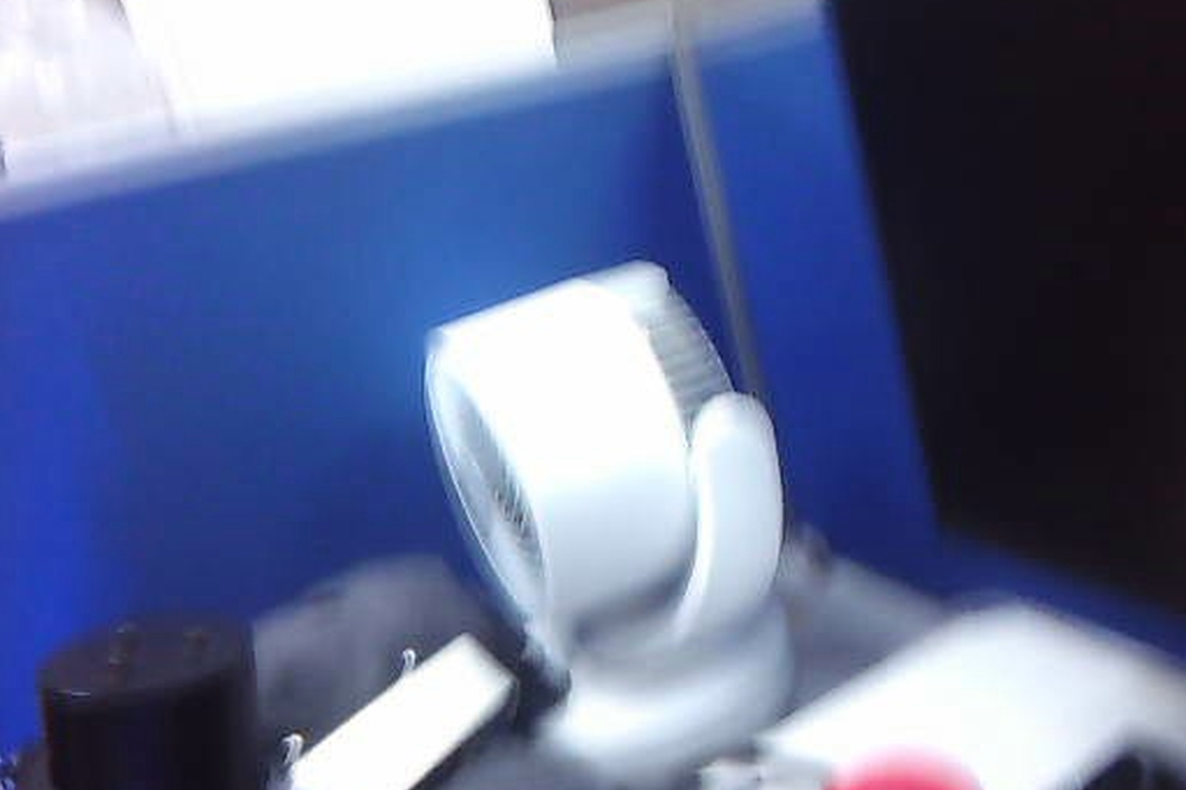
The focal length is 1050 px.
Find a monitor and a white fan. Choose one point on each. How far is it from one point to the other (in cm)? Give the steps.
Monitor: pixel (1108, 52), depth ~ 30.4 cm
White fan: pixel (615, 480), depth ~ 56.7 cm
Difference in the image plane ~ 20.5 cm
Depth difference = 56.7 - 30.4 = 26.3 cm
Total distance = sqrt(difference in the image plane**2 + depth difference**2) = sqrt(20.5**2 + 26.3**2) = 33.3 cm
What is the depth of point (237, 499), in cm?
68.7
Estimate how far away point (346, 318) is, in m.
0.701
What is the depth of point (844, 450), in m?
0.754
